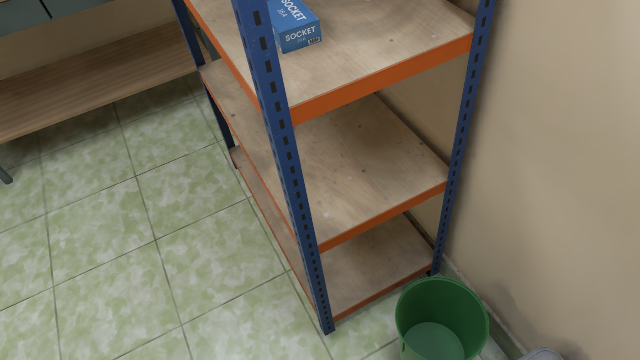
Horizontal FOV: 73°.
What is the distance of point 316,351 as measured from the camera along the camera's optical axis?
1389 mm

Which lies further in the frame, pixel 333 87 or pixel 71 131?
pixel 71 131

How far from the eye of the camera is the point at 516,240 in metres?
1.041

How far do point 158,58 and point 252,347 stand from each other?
1.522 metres

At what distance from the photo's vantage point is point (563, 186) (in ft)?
2.713

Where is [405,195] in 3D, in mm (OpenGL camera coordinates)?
(216, -39, -1098)

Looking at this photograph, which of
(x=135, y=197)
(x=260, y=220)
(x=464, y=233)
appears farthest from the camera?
(x=135, y=197)

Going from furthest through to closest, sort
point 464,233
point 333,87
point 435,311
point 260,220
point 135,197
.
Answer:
point 135,197, point 260,220, point 435,311, point 464,233, point 333,87

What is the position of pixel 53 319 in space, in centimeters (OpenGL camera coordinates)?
(-95.7, -50.1, -156.1)

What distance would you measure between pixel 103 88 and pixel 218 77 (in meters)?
0.892

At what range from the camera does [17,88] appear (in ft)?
7.086

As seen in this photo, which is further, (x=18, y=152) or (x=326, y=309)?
(x=18, y=152)

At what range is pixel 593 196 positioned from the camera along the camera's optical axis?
771 mm

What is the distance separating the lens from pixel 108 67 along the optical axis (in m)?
2.195

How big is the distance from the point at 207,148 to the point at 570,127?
5.313 feet

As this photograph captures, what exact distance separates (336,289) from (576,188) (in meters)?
0.815

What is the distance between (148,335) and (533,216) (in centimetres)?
126.3

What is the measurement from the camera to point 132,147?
6.933 feet

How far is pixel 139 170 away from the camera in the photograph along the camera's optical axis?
6.579 feet

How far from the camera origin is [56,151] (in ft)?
7.067

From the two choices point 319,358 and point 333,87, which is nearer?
point 333,87

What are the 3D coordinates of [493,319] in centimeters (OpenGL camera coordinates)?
(51.7, -41.6, -129.5)

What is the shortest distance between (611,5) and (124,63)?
215.3 centimetres
